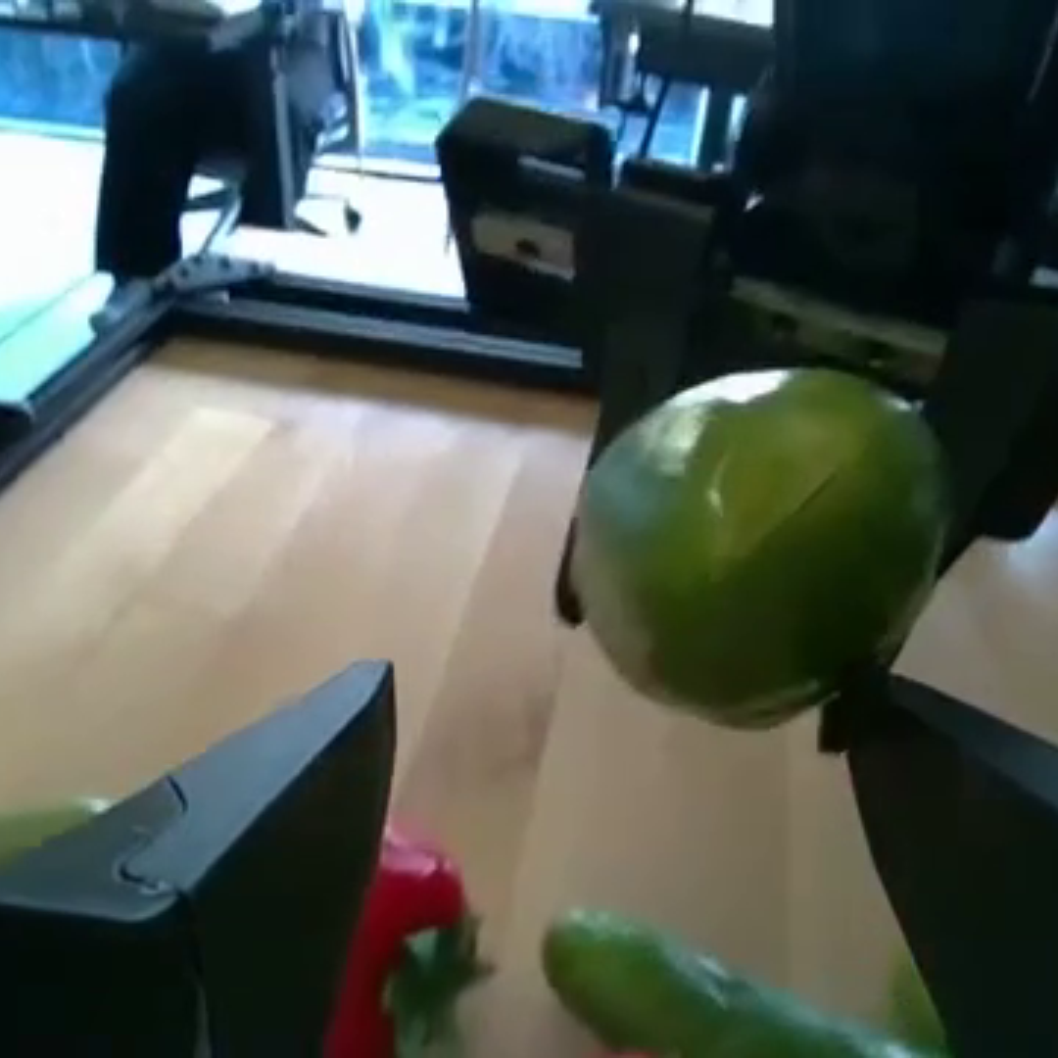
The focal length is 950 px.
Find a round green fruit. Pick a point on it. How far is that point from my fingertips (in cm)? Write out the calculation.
Where the fingertips would meet: at (631, 705), depth ~ 11.0 cm
Round green fruit: at (759, 542), depth ~ 9.4 cm
Forward = object depth - fingertip depth = 9.4 - 11.0 = -1.6 cm
Right of the fingertips ~ 1.1 cm
Down from the fingertips ~ -1.9 cm
Distance = sqrt(forward**2 + right**2 + down**2) = sqrt((-1.6)**2 + 1.1**2 + (-1.9)**2) = 2.7 cm
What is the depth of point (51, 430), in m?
0.49
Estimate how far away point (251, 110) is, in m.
2.17
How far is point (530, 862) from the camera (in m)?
0.33
